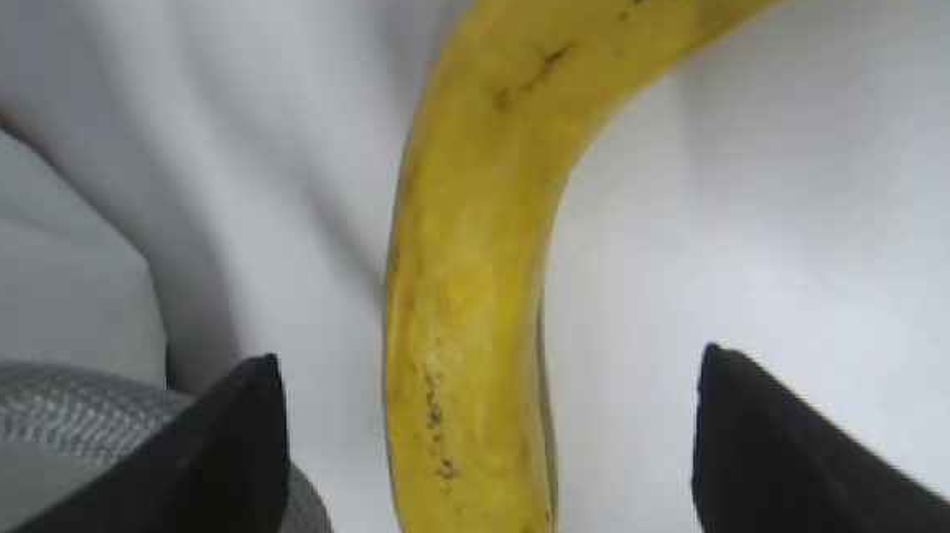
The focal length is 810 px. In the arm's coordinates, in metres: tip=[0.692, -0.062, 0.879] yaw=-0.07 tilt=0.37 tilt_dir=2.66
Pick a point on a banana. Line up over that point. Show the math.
Banana: pixel (509, 290)
Spot straight below the gripper: (590, 264)
Error right in the image ≈ -0.010 m
Error up in the image ≈ 0.003 m
Image right, in the arm's axes = (cos(yaw), sin(yaw)) = (cos(-0.07), sin(-0.07)) = (0.998, -0.070)
Image up, in the arm's axes = (-sin(yaw), cos(yaw)) = (0.070, 0.998)
Move = error right · image right + error up · image up = -0.010 · (0.998, -0.070) + 0.003 · (0.070, 0.998) = (-0.010, 0.004) m
Target = tip + move = (0.692, -0.062) + (-0.010, 0.004) = (0.682, -0.058) m
Length of the move = √((-0.010)² + 0.004²) = 0.011 m
Lined up to begin with (within 0.02 m)? 0.011 < 0.02, so yes
